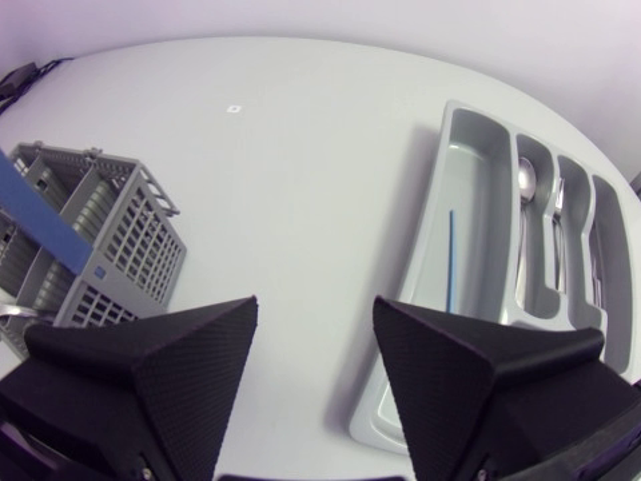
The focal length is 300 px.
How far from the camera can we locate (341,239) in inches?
11.03

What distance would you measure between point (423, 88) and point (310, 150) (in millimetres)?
236

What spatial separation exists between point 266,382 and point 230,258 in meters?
0.115

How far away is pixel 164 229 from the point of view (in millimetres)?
218

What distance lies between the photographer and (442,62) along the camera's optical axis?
0.477m

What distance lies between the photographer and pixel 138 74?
17.68 inches

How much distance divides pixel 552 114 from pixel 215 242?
0.625 m

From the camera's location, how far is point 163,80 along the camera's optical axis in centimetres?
42.8

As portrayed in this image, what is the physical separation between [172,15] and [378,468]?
829 millimetres

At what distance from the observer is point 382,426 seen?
0.186m

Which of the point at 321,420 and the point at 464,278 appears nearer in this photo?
the point at 321,420

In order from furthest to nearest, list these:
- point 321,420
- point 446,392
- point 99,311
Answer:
1. point 321,420
2. point 99,311
3. point 446,392

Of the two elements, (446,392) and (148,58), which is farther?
(148,58)

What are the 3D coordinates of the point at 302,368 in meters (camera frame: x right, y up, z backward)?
(-0.014, -0.100, -0.222)

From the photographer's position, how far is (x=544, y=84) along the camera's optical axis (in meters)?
0.459

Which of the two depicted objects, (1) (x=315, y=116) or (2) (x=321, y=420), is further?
(1) (x=315, y=116)

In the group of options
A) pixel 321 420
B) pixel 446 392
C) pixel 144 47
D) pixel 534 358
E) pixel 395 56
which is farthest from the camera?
pixel 144 47

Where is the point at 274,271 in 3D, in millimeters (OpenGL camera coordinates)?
(-40, -28, -263)

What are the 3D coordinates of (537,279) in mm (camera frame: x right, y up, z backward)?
(217, -42, -247)

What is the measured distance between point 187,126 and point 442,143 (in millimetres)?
319

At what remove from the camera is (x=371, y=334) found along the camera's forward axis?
0.237 metres

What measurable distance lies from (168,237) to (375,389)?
19.6cm

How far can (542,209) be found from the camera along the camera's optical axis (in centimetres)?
27.7
